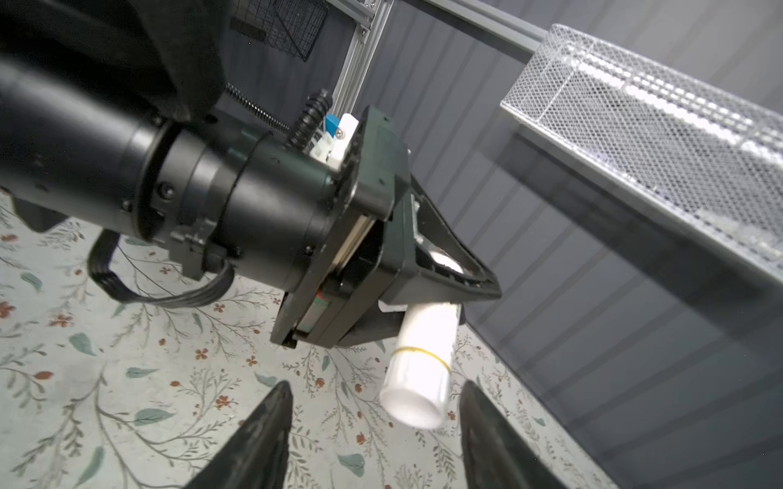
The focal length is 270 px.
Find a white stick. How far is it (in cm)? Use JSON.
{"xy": [419, 363], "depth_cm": 10.4}
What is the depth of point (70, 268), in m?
0.32
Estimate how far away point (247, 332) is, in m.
0.36
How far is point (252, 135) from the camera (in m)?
0.10
